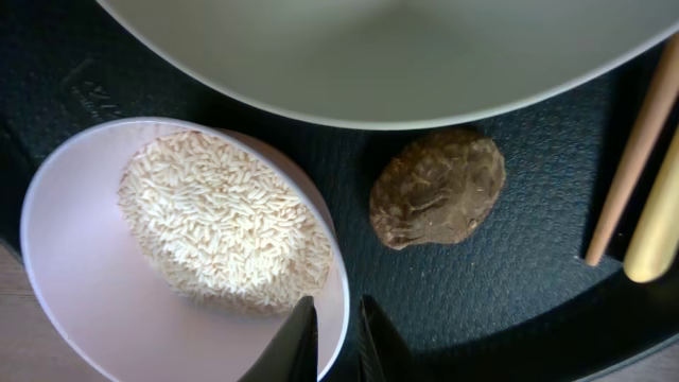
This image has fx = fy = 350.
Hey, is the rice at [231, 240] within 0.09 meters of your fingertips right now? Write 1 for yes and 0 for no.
1
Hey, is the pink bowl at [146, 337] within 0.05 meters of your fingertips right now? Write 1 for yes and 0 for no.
0
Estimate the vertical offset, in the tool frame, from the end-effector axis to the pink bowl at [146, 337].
0.052 meters down
